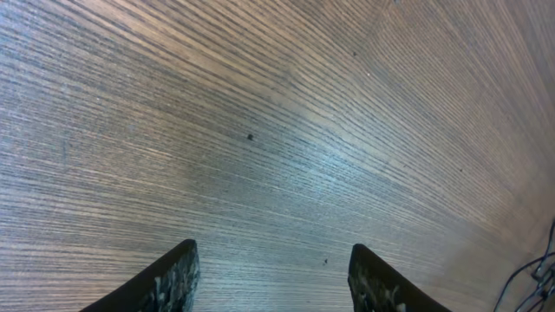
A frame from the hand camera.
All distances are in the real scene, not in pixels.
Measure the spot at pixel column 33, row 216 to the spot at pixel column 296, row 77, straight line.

I'd say 125 mm.

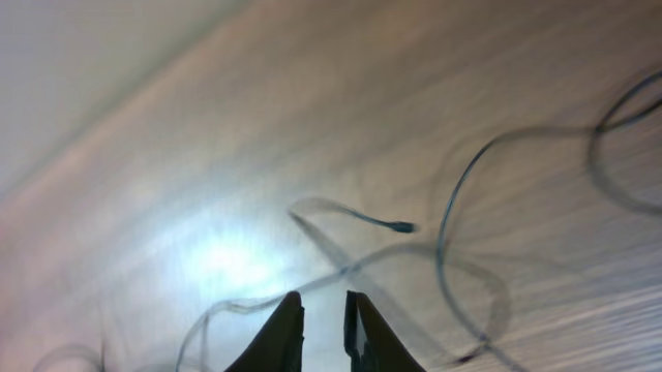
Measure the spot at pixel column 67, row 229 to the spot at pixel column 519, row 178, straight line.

I'd say 719 mm.

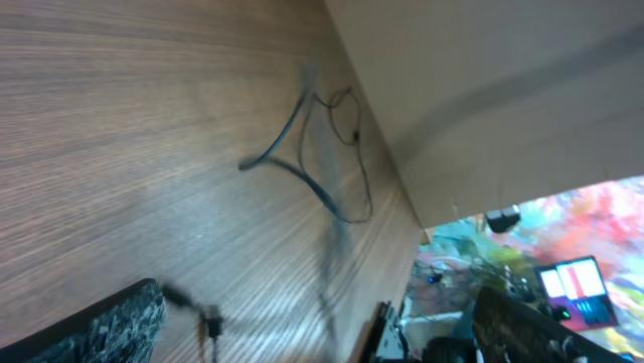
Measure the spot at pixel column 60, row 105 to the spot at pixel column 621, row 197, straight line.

I'd say 2870 mm.

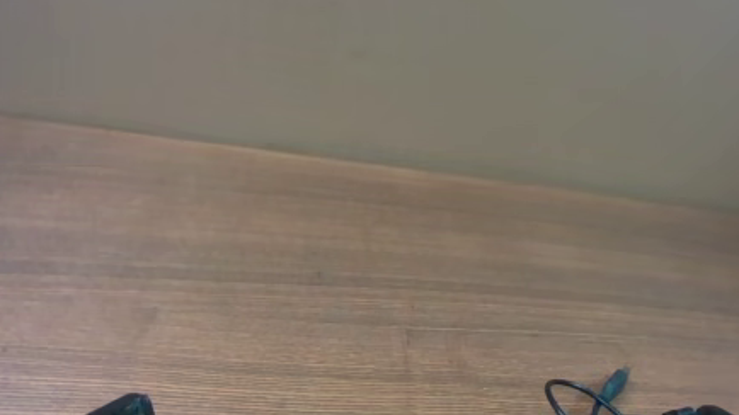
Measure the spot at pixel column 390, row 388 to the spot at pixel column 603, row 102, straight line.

I'd say 453 mm.

